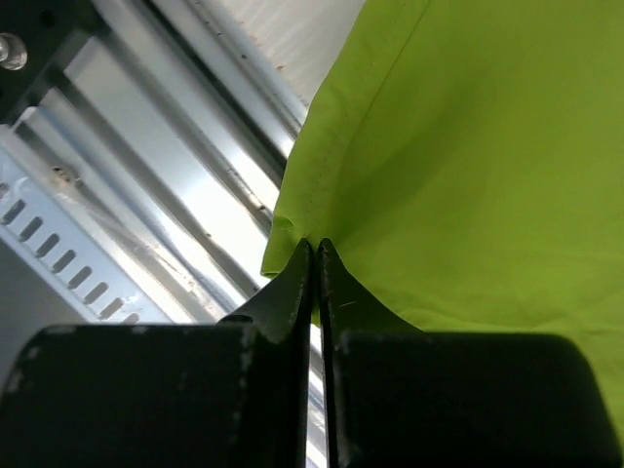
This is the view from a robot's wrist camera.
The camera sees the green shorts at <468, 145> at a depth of 17 centimeters.
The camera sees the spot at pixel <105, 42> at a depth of 17 centimeters.
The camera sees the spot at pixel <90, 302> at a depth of 20 centimeters.
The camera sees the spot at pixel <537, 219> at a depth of 18 centimeters.
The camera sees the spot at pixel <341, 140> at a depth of 16 centimeters.
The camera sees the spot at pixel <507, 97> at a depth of 17 centimeters.
